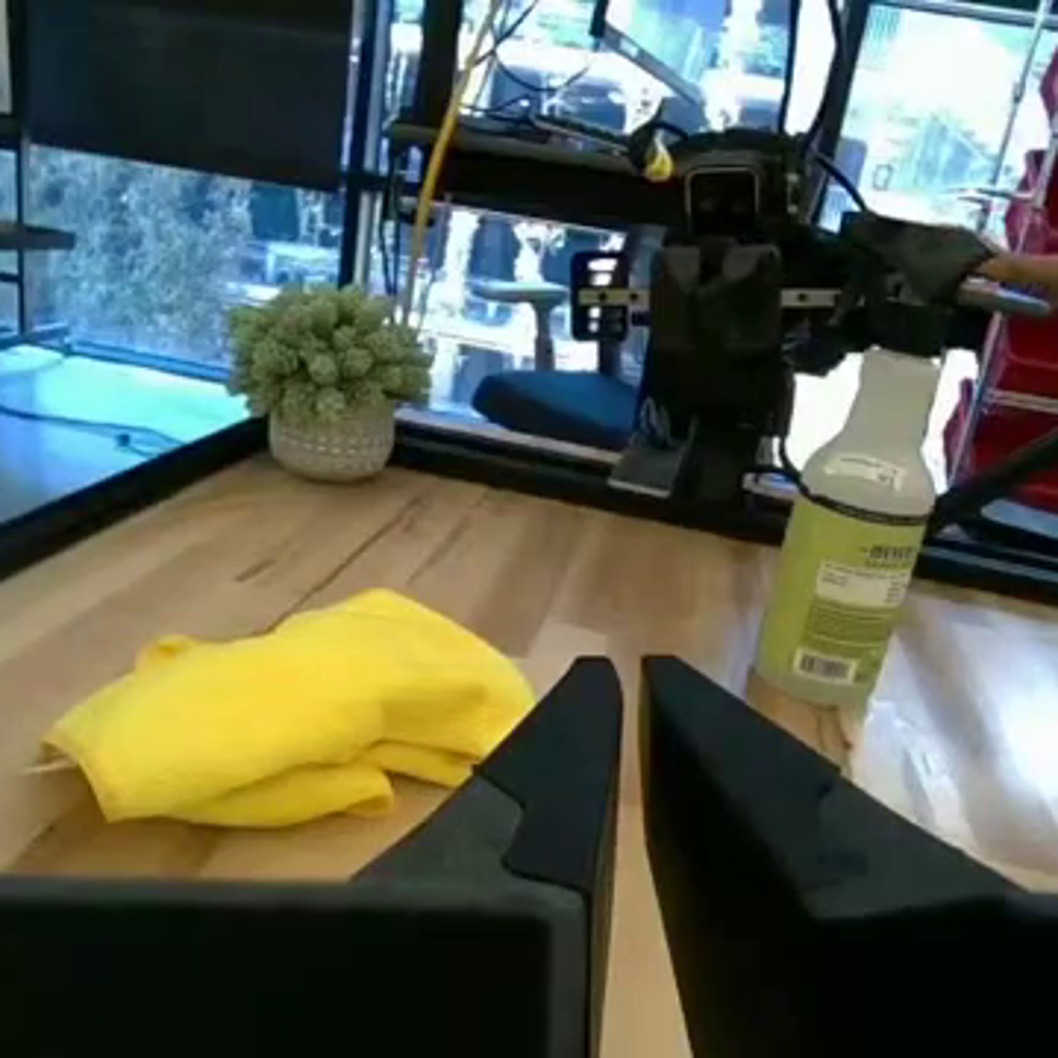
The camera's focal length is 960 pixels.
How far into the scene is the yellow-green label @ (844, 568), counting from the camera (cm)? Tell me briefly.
Looking through the camera, the yellow-green label @ (844, 568) is about 47.6 cm away.
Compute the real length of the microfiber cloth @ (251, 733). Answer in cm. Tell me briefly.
Tip to tip, the microfiber cloth @ (251, 733) measures about 16.9 cm.
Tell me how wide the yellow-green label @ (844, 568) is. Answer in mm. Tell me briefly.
The span of the yellow-green label @ (844, 568) from edge to edge is 61 mm.
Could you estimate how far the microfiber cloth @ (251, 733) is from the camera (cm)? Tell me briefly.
The microfiber cloth @ (251, 733) sits 33.5 cm from the camera.
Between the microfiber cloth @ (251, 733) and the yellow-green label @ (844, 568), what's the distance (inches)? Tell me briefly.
The distance of the microfiber cloth @ (251, 733) from the yellow-green label @ (844, 568) is about 11.6 in.
